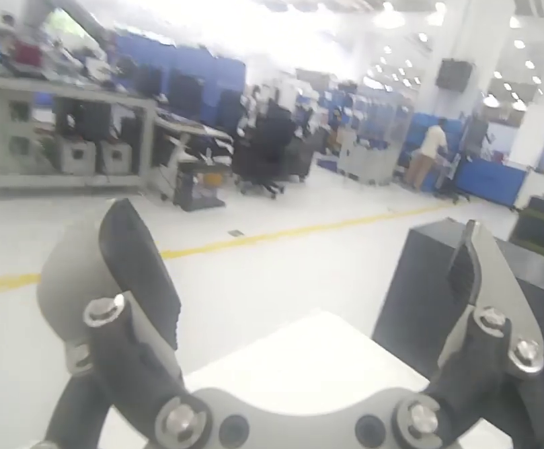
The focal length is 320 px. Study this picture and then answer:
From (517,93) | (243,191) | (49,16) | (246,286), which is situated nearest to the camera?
(246,286)

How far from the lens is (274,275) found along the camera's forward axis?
2480mm

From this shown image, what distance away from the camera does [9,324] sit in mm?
1588

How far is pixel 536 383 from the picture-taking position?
0.228ft

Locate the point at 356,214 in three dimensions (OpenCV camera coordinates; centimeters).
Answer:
(114.5, -13.7, 430.8)

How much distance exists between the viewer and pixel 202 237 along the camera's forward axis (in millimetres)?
2839

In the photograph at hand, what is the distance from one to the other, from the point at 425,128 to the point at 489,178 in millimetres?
1736

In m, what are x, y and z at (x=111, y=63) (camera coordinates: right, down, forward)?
(-1.739, -1.732, 3.517)

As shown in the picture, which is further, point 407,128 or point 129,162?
point 407,128

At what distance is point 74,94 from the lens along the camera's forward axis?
2.65m

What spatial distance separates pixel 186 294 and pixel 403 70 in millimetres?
7358

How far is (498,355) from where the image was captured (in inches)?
2.76

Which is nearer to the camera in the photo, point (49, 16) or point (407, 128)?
point (49, 16)

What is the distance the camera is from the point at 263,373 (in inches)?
27.59

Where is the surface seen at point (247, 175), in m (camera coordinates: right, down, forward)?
(-0.335, -0.671, 4.430)

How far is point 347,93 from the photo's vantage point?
7.05 m

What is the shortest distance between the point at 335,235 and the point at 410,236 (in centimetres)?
246.0

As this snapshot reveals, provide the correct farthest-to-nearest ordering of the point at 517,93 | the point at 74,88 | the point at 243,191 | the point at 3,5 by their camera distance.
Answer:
the point at 517,93, the point at 3,5, the point at 243,191, the point at 74,88

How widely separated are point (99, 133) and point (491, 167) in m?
6.89

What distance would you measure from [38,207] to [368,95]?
5.66 metres

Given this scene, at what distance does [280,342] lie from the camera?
79.7cm

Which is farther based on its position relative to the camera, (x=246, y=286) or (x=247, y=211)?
(x=247, y=211)

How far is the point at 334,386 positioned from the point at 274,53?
7907mm
